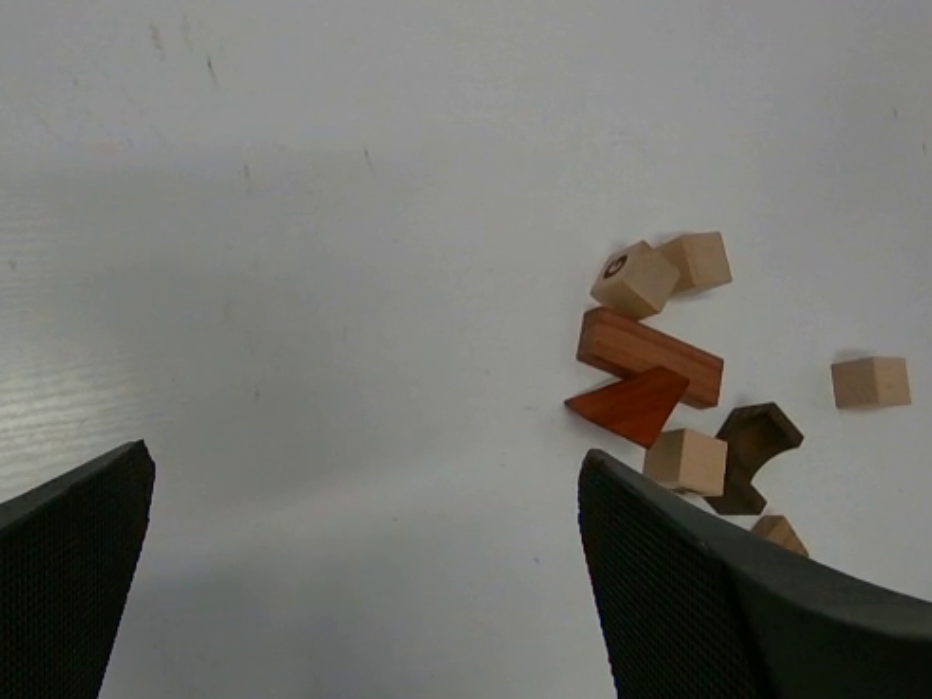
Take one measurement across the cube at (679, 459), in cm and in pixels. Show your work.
Real size ≈ 4.0 cm
Edge pixels: (646, 454), (724, 467)
Apparent size = sqrt((724 - 646)^2 + (467 - 454)^2) = 79 px
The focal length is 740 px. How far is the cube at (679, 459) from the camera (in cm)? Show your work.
Distance = focal length * real size / apparent size = 740 * 4.0 / 79 = 37.5 cm
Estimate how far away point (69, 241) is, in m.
0.32
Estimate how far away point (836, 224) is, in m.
0.51
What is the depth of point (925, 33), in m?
0.58
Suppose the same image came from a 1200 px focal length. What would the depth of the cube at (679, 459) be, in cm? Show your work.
Distance = focal length * real size / apparent size = 1200 * 4.0 / 79 = 60.8 cm
